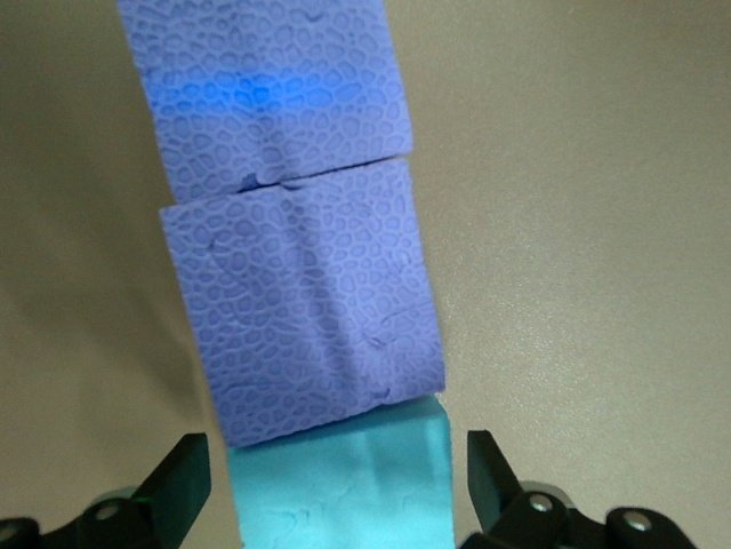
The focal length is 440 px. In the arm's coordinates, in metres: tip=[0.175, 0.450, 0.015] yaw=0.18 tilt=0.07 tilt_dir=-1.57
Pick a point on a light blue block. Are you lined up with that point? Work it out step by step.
Light blue block: at (363, 480)
Where the gripper would land: (339, 437)
Gap right in the image ≈ 0.009 m
Gap up in the image ≈ 0.013 m (as if seen from straight overhead; perspective puts the point's pixel below the landing spot)
Image right, in the arm's axes = (cos(yaw), sin(yaw)) = (cos(0.18), sin(0.18)) = (0.984, 0.179)
Image up, in the arm's axes = (-sin(yaw), cos(yaw)) = (-0.179, 0.984)
Move = gap right × image right + gap up × image up = 0.009 × (0.984, 0.179) + 0.013 × (-0.179, 0.984) = (0.007, 0.014) m
Goal = tip + move = (0.175, 0.450) + (0.007, 0.014) = (0.182, 0.464) m
Distance to move = √(0.007² + 0.014²) = 0.016 m
Lined up (within 0.02 m)? 0.016 < 0.02, so yes
